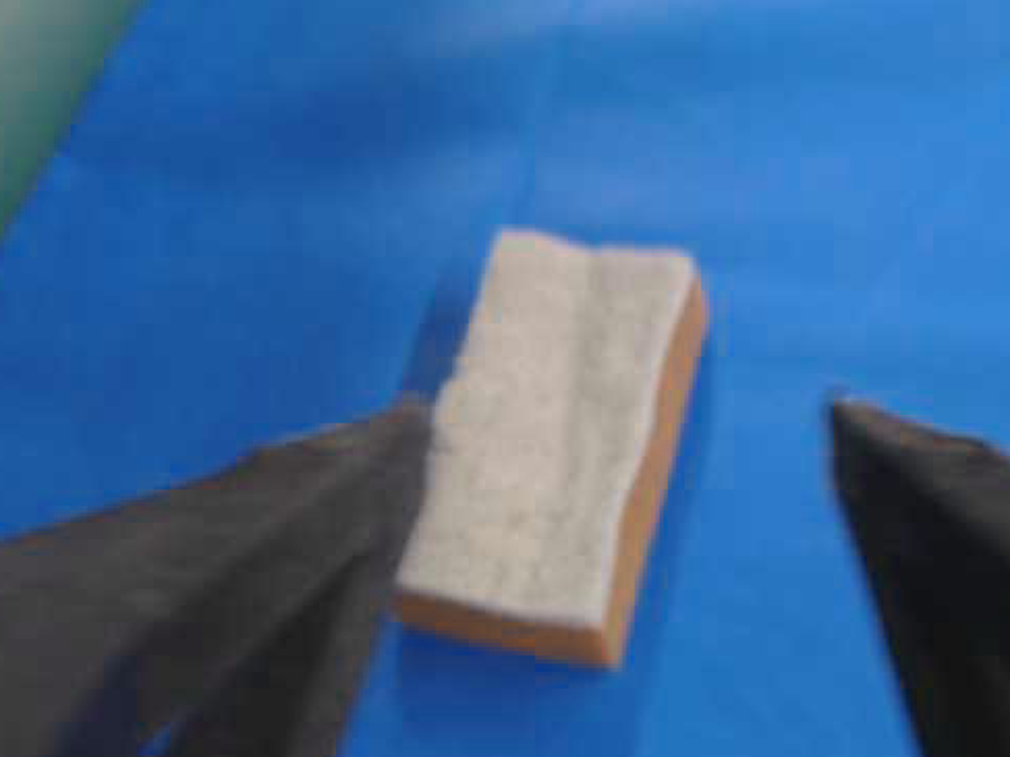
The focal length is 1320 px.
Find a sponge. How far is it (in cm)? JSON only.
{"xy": [556, 436], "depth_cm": 28.3}
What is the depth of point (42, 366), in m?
0.359
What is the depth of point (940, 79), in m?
0.387
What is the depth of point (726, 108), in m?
0.389
